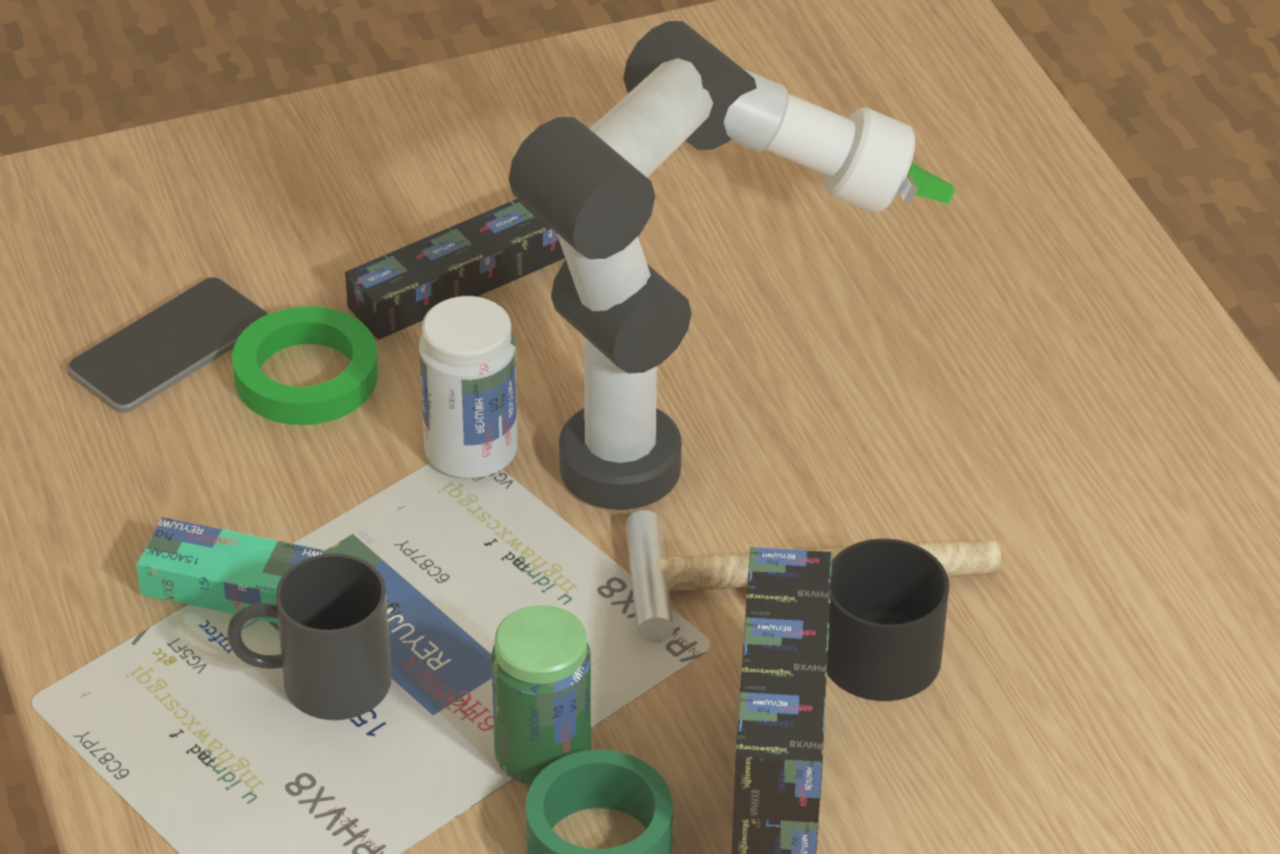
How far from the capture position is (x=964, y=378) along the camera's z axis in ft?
8.633

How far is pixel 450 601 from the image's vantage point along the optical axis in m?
2.448

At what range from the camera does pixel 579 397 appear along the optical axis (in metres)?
2.612

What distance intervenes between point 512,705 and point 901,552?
0.322 metres

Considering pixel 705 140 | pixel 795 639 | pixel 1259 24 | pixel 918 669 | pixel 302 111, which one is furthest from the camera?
pixel 1259 24

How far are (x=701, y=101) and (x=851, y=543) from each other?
0.351 meters

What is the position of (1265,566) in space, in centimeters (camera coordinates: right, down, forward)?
(46.8, 10.4, 248.3)

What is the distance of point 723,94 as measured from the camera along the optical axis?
2.525m

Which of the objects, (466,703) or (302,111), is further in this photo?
(302,111)

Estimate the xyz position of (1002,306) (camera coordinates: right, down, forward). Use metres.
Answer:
(0.294, -0.098, 2.694)

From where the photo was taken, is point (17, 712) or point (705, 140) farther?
point (705, 140)

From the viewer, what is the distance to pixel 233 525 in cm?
250.5

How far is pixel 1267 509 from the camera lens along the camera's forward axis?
2.527m

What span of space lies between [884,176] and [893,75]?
0.373 meters

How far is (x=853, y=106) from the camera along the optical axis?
9.462 ft

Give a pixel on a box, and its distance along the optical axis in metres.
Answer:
(450, 267), 2.663 metres

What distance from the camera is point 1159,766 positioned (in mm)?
2339

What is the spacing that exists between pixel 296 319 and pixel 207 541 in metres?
0.262
